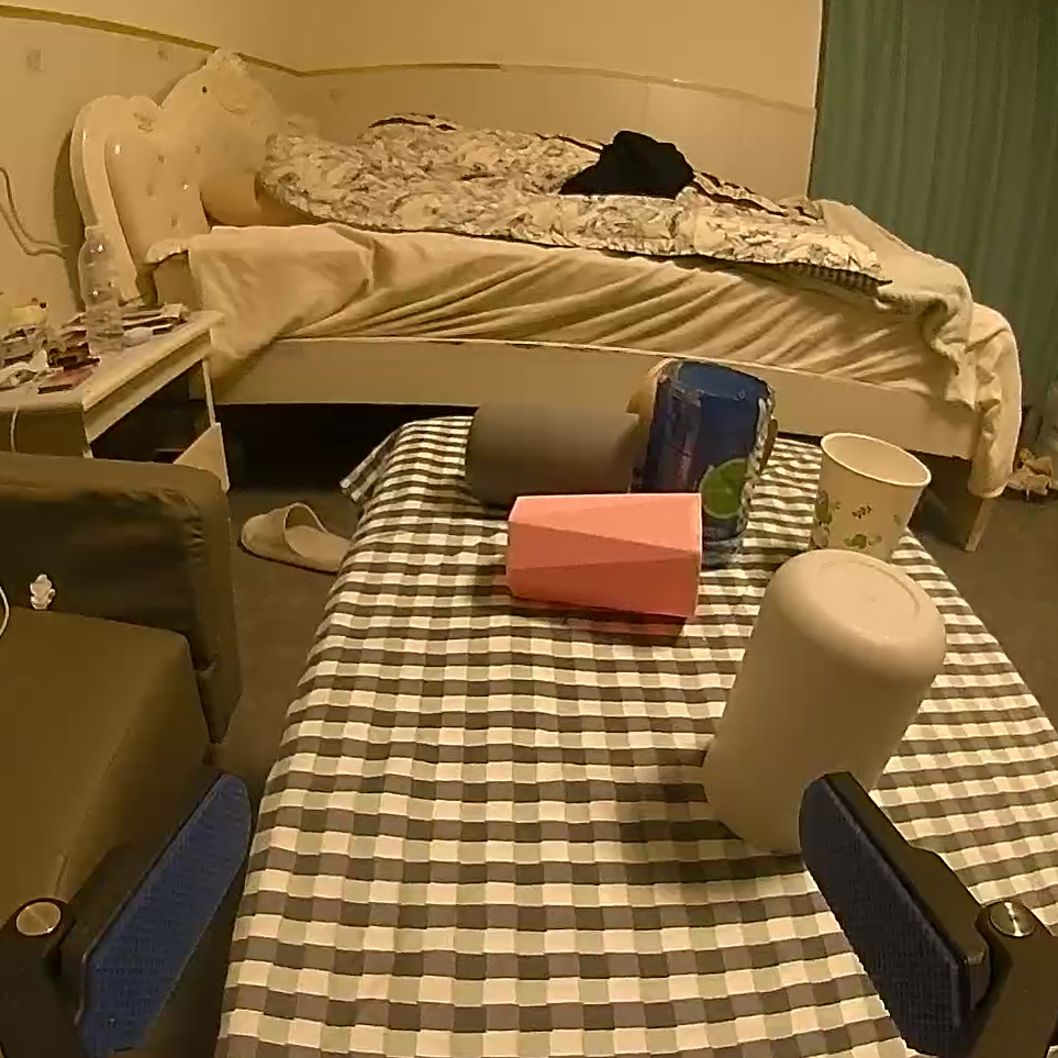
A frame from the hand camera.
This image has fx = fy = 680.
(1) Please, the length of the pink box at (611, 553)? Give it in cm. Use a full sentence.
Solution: Tip to tip, the pink box at (611, 553) measures about 9.4 centimeters.
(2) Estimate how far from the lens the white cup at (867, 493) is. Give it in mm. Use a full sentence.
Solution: The range from the camera to the white cup at (867, 493) is 344 millimeters.
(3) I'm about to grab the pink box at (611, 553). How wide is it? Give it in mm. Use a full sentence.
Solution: The pink box at (611, 553) is roughly 57 millimeters across.
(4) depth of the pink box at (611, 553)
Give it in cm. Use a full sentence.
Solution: The camera is separated from the pink box at (611, 553) by 32.2 centimeters.
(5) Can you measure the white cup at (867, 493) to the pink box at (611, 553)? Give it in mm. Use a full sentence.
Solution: The direct distance between the white cup at (867, 493) and the pink box at (611, 553) works out to 158 millimeters.
